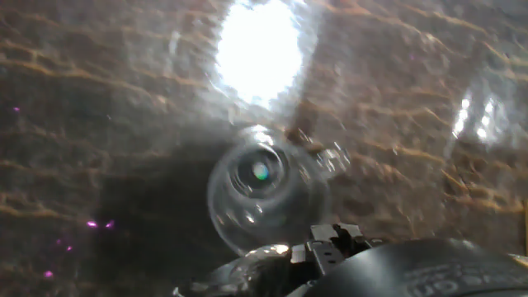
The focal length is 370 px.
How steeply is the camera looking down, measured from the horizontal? 81°
